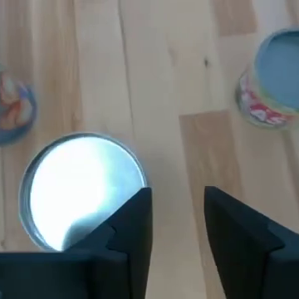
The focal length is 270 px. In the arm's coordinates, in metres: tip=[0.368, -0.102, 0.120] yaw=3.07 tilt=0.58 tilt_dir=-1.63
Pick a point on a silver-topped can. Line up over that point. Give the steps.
Silver-topped can: at (82, 199)
Where the gripper would land: (166, 207)
Offset right in the image ≈ -0.047 m
Offset up in the image ≈ 0.002 m
Image right, in the arm's axes = (cos(yaw), sin(yaw)) = (cos(3.07), sin(3.07)) = (-0.997, 0.072)
Image up, in the arm's axes = (-sin(yaw), cos(yaw)) = (-0.072, -0.997)
Move = offset right · image right + offset up · image up = -0.047 · (-0.997, 0.072) + 0.002 · (-0.072, -0.997) = (0.047, -0.005) m
New position = tip + move = (0.368, -0.102) + (0.047, -0.005) = (0.415, -0.107) m
Length of the move = √(0.047² + (-0.005)²) = 0.047 m
Lined up to begin with (within 0.02 m)? 0.047 ≥ 0.02, so no
